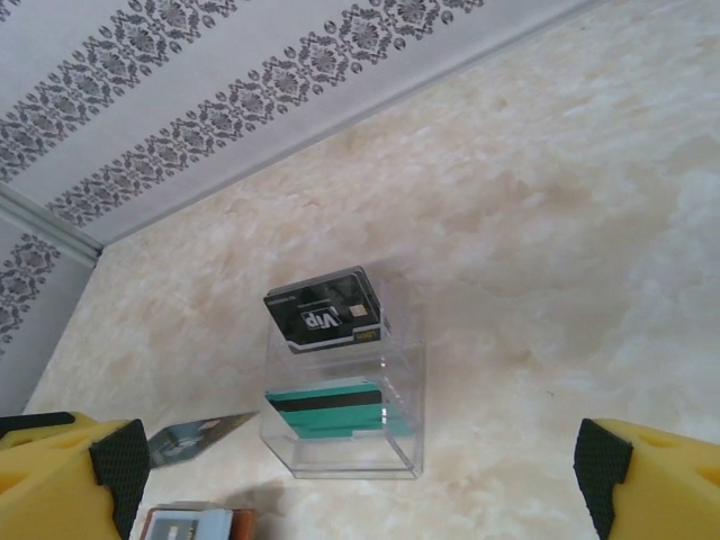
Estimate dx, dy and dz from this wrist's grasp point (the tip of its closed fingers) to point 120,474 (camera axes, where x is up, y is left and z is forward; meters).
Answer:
(-0.003, 0.047, -0.009)

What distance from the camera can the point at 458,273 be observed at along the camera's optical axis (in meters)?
0.348

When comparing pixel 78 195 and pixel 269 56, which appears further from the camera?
pixel 78 195

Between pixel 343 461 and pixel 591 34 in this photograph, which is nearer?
pixel 343 461

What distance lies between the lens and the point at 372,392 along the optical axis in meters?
0.274

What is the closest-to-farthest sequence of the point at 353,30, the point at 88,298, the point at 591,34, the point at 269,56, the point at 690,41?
the point at 690,41 → the point at 591,34 → the point at 353,30 → the point at 269,56 → the point at 88,298

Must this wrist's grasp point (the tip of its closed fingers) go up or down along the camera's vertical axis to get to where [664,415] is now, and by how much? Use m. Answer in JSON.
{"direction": "down", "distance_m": 0.038}

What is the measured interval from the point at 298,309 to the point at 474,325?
0.419ft

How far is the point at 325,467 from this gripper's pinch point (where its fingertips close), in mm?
253

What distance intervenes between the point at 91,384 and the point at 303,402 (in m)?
0.421

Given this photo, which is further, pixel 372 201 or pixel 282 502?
pixel 372 201

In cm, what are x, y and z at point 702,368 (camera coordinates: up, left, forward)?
(-4.9, -18.0, 23.0)

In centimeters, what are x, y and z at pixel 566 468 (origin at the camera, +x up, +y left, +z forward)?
(-10.6, -11.3, 24.0)

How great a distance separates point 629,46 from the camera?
37.3 centimetres

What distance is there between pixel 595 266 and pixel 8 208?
3.007 feet

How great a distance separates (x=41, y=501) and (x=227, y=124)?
0.624 meters

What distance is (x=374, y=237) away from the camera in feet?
1.392

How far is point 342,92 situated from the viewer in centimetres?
56.5

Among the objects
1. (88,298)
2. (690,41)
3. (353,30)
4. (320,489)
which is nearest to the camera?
(320,489)

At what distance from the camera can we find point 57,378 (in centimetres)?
64.4

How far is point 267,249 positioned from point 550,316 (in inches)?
12.96

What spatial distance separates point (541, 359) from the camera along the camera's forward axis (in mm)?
278

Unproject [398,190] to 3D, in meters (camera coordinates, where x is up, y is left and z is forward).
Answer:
(0.084, -0.038, 0.440)

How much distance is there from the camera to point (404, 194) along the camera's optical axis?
0.434 m

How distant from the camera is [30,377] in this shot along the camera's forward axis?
29.33 inches

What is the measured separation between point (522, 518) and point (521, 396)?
6.8 centimetres

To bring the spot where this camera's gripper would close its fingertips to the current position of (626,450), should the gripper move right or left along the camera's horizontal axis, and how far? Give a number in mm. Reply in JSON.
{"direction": "right", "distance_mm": 46}
